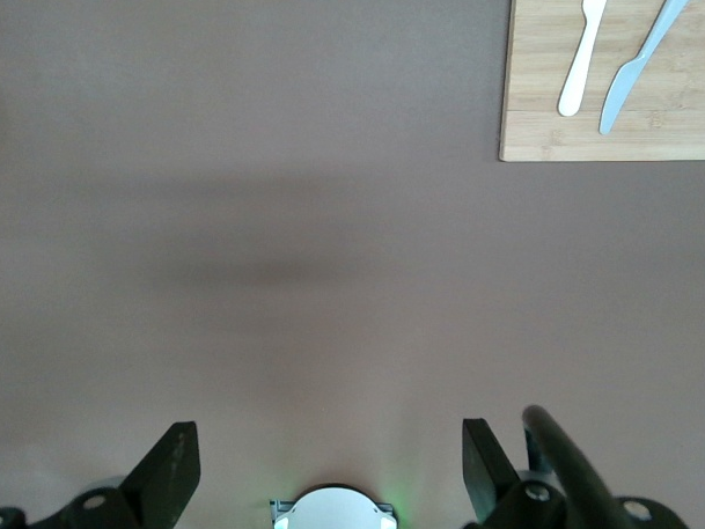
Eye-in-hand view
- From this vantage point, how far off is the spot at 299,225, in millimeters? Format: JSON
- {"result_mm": 546}
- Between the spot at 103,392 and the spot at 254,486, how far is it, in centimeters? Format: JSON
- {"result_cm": 26.0}
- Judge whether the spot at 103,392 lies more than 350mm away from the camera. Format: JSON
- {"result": true}
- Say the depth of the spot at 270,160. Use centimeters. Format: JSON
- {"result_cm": 52.2}
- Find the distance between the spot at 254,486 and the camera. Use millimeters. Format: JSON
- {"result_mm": 681}
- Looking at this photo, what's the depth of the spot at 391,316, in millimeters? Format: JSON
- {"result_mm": 584}
